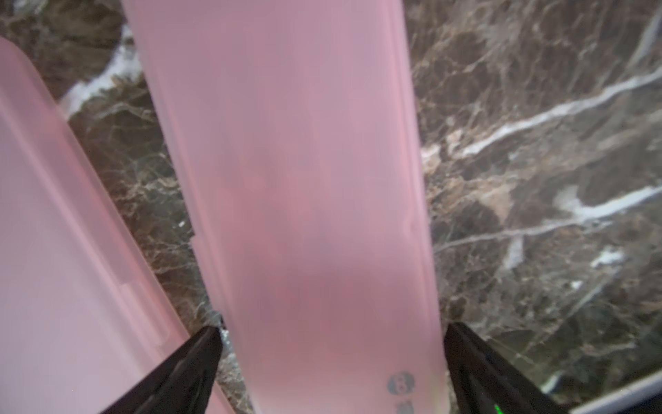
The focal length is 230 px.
The gripper's remaining advance to be level with the pink pencil case @ x=279, y=82 is 3.2 cm.
For the fingers to line up with the pink pencil case @ x=279, y=82, the hand should shift 1.9 cm left.
On the wrist cam picture, the pink pencil case @ x=279, y=82 is away from where the fingers aim, vertically, by 8.8 cm up.
